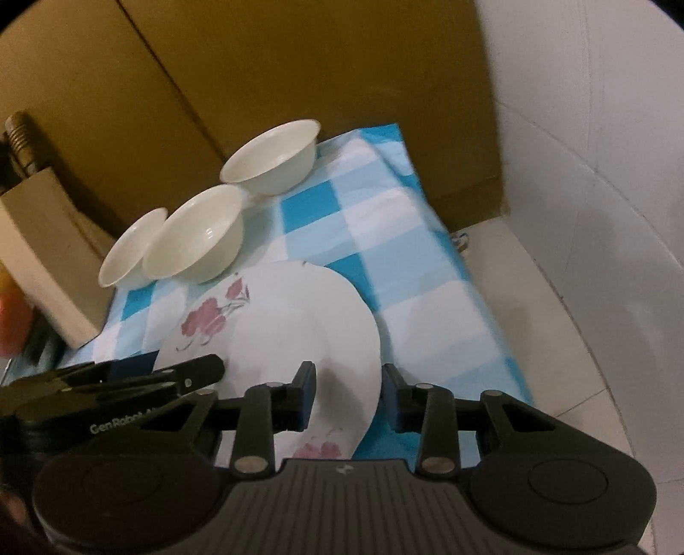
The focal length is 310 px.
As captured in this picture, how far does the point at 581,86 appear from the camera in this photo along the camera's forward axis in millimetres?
186

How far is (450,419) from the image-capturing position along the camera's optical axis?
0.246 ft

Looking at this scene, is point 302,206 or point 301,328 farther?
point 302,206

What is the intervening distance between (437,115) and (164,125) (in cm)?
35.0

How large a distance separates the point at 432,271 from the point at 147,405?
18.1 centimetres

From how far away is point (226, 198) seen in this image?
28.1 cm

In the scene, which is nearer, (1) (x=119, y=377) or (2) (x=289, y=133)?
(1) (x=119, y=377)

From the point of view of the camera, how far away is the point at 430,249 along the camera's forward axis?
21.2cm

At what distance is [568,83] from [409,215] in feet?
0.744

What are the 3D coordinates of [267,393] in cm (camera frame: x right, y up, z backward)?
(-2.3, -2.9, -9.1)

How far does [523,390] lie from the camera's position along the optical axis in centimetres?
14.7

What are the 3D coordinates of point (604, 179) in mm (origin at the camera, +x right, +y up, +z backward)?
(258, 116, -222)

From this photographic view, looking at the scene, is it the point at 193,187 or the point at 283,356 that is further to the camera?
the point at 193,187

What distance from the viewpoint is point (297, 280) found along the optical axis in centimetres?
18.9

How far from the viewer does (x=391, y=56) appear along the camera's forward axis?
0.296m

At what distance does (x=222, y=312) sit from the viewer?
0.666 ft

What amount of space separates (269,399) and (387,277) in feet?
0.458

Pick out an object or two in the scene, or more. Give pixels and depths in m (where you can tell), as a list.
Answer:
- tan knife block [42,256]
- cloth [384,222]: 0.242 m
